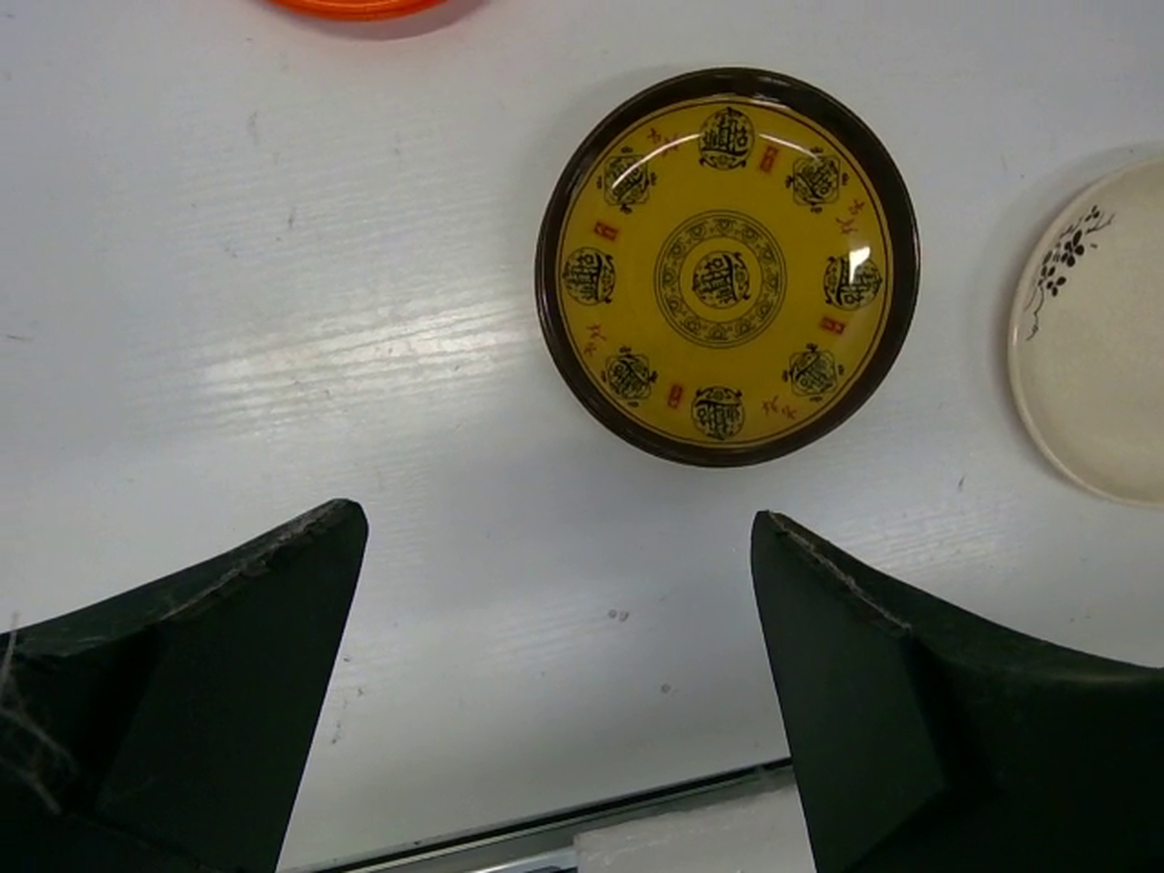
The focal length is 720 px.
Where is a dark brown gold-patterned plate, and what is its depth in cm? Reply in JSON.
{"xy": [730, 240], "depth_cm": 29.2}
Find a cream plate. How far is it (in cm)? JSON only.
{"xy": [1088, 304], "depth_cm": 31.2}
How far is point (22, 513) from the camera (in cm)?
28.3
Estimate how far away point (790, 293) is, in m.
0.297
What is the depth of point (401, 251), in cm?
28.5
